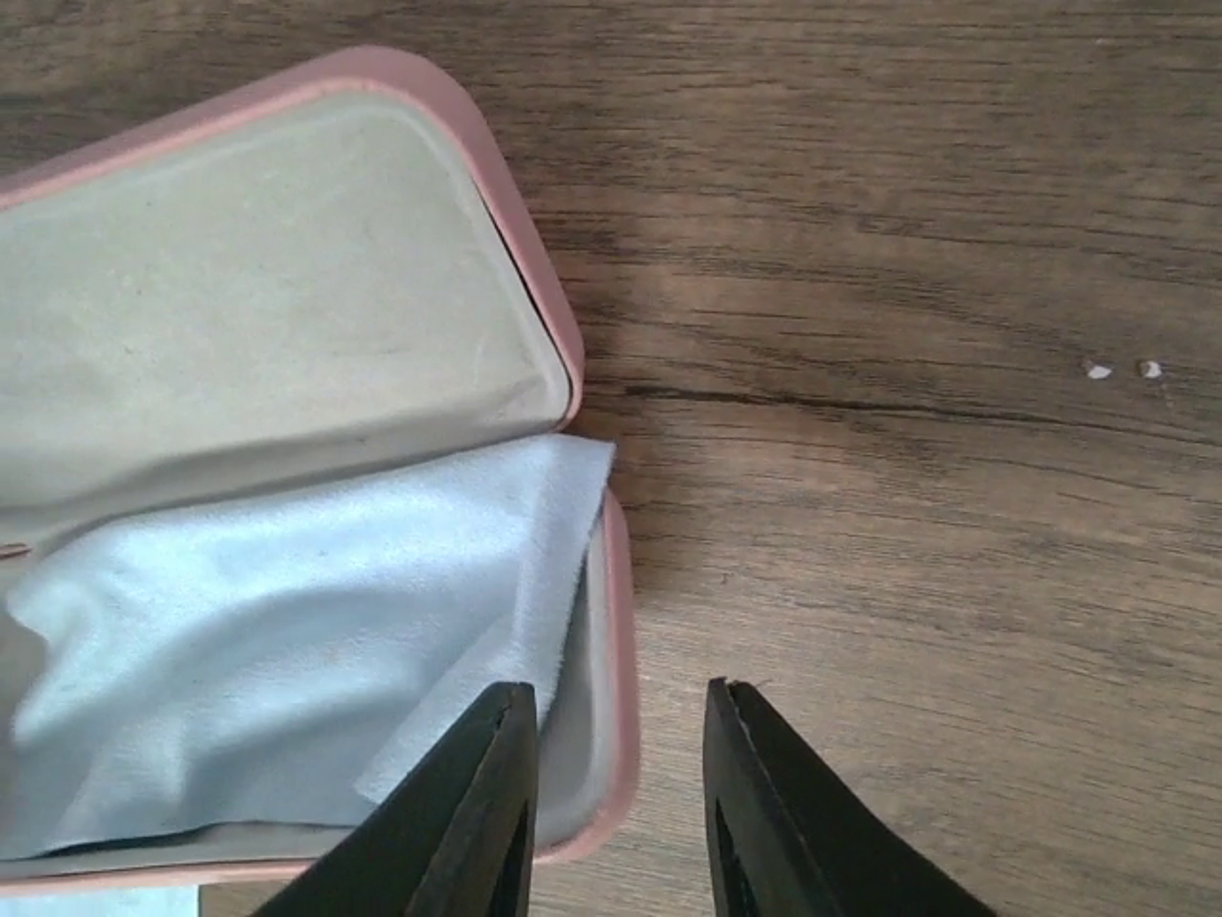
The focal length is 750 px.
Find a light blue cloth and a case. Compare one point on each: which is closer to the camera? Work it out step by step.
Light blue cloth: at (260, 658), depth ≈ 14.1 cm
Case: at (417, 297), depth ≈ 11.9 cm
Compare the depths: 11.9 < 14.1
Answer: case
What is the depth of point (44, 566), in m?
0.155
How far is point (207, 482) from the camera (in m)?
0.151
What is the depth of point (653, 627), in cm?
15.4
